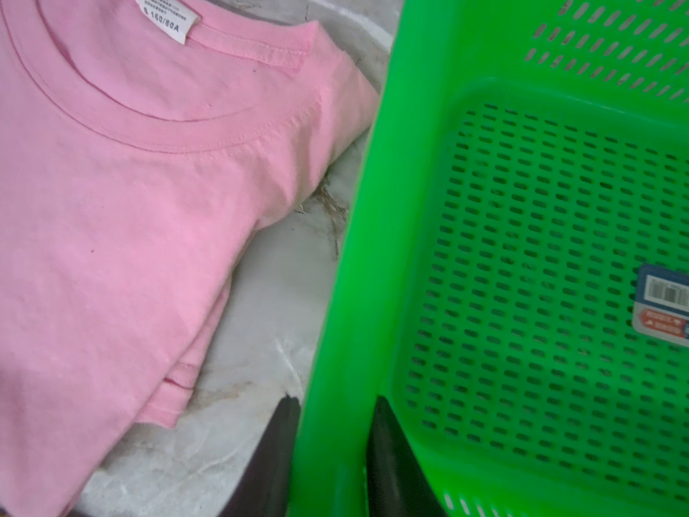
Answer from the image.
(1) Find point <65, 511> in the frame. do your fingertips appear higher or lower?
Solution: higher
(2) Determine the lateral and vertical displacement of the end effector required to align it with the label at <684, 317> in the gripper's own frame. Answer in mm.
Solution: right: 184, down: 23
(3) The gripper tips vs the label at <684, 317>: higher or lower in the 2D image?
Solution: lower
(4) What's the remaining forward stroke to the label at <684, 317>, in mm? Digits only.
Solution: 70
